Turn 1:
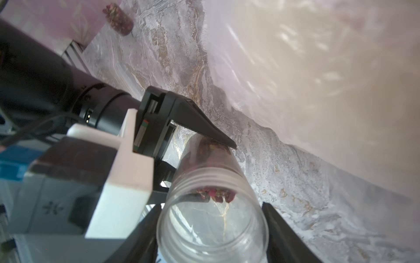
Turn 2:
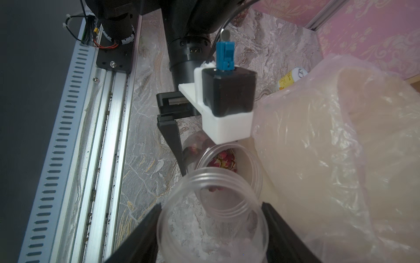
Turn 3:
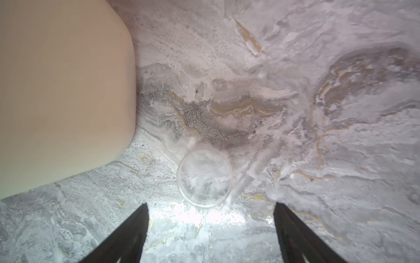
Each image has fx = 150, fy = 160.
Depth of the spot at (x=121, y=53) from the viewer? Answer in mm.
160
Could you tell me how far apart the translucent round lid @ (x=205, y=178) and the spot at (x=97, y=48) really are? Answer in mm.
161
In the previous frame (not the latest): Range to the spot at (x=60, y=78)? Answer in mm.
313
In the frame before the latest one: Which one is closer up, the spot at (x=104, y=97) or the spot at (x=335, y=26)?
spot at (x=104, y=97)
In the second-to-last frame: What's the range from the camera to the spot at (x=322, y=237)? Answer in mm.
146
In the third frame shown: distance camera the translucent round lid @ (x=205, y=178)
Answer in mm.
182
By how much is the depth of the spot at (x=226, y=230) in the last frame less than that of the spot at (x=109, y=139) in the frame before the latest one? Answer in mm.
137
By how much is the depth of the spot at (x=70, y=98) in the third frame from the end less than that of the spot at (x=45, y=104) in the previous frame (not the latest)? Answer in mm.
167
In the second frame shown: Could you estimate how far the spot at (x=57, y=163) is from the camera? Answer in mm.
277
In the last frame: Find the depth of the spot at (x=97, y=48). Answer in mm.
126
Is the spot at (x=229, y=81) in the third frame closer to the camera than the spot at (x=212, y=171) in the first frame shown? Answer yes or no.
No
